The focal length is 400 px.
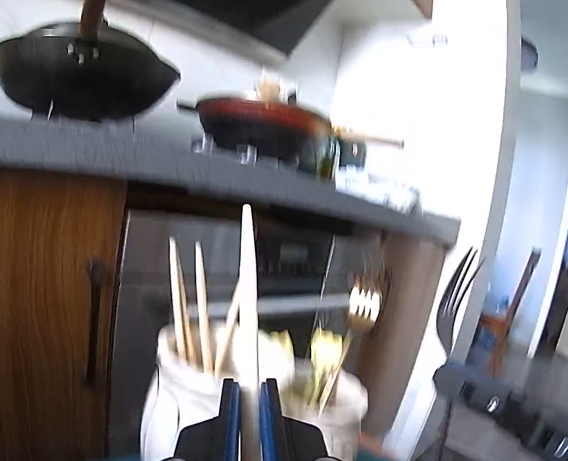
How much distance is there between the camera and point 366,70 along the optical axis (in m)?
1.424

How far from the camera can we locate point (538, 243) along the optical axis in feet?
10.046

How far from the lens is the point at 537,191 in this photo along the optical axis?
308.7 cm

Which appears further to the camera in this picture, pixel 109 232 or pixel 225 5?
pixel 225 5

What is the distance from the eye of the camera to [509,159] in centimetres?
118.6

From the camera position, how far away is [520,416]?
0.150m

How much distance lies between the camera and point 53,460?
369 mm

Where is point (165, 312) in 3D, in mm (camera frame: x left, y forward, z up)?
(148, 470, -100)

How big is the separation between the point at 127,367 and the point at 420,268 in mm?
833

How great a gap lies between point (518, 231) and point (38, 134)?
146.58 inches

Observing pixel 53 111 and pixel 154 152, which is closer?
pixel 154 152

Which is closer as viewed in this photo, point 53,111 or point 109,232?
point 109,232

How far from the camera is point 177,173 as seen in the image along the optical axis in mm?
417

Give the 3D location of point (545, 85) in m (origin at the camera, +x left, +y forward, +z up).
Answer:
(-2.493, 3.014, 1.484)

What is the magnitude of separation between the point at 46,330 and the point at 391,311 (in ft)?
2.672

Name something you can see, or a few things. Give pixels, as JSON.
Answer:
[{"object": "single wooden chopstick", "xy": [250, 287]}]

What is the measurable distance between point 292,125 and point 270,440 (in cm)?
79.9

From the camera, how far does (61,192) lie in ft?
1.150
